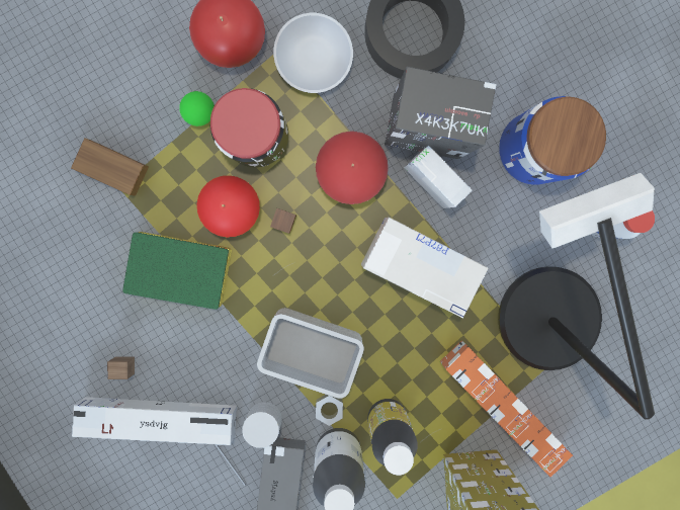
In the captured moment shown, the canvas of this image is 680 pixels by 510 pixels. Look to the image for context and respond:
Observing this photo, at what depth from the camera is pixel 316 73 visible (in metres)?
0.863

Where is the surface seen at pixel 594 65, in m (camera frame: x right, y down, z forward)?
(0.311, -0.232, 0.869)

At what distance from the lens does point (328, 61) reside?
0.862m

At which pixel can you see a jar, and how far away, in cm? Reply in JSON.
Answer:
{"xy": [553, 141], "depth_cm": 74.2}

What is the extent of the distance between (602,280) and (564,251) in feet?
0.201

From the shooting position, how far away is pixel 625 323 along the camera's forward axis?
0.605 metres

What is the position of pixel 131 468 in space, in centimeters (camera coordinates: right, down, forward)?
(-25.2, 25.7, 88.8)

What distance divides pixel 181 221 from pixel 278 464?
0.310 metres

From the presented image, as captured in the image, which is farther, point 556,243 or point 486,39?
point 486,39

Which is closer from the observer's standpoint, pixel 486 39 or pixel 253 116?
pixel 253 116

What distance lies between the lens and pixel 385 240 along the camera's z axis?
2.641 feet

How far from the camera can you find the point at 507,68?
0.868 m

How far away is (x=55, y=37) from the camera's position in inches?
33.98

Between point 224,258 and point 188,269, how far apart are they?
4.3 cm

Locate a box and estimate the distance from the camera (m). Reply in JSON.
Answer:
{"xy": [439, 113], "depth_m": 0.712}

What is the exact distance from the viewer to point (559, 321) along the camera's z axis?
0.852 m

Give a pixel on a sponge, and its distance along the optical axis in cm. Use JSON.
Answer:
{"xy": [176, 270], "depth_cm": 84.7}

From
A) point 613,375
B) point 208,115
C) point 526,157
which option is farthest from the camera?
point 208,115

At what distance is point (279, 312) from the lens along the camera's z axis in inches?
33.13

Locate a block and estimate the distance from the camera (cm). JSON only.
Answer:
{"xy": [120, 367], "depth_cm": 85.0}

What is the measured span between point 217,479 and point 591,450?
465 millimetres
